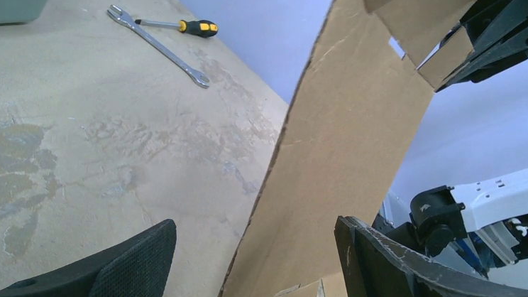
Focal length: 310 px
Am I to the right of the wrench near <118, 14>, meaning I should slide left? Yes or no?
Yes.

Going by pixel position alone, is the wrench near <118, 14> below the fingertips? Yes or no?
No.

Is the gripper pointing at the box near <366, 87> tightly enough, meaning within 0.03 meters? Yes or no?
No.

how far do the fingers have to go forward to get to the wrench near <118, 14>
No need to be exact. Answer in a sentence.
The fingertips would draw even with the wrench near <118, 14> after a forward move of 15 inches.

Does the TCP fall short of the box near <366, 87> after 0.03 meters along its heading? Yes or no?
Yes.

